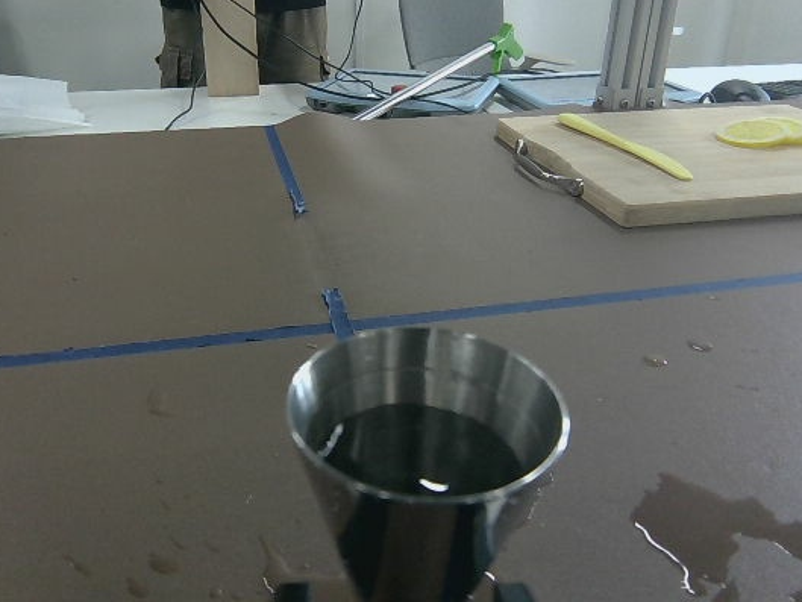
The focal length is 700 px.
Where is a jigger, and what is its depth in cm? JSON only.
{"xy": [429, 431], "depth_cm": 18.4}
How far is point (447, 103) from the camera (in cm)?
111.2
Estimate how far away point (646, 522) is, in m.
0.25
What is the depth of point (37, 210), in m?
0.51
